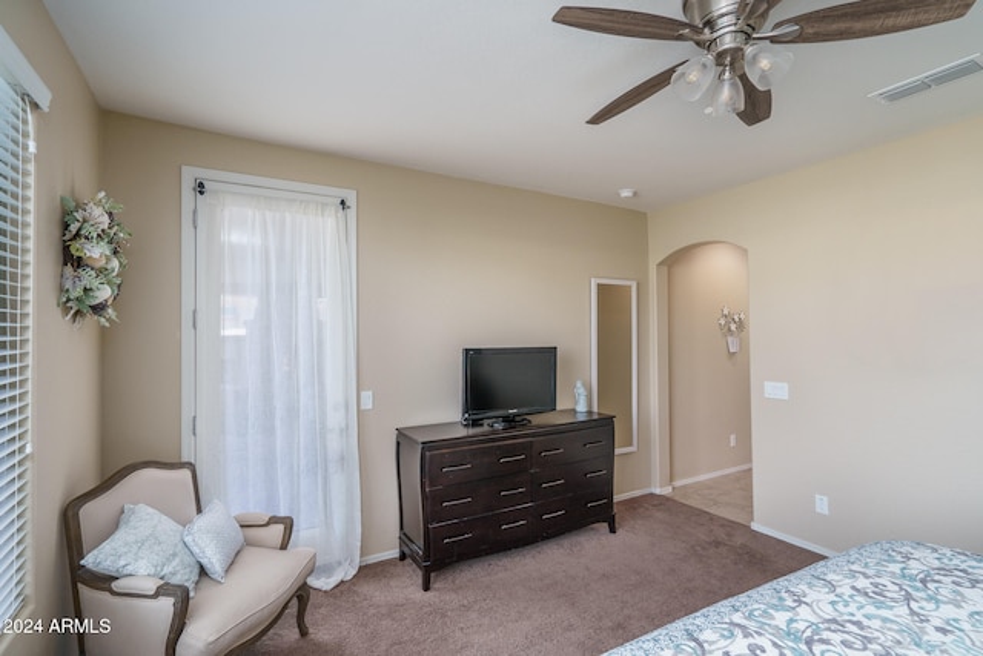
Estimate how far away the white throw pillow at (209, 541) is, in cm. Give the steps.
Edges: (185, 525), (226, 575)
Actual span ≈ 29.1 cm
Span in the image = √((226 − 185)² + (575 − 525)²) = 65 px
Focal length ≈ 470 px
Distance = focal length × actual span ÷ span in the image = 470 × 29.1 ÷ 65 = 210.4 cm
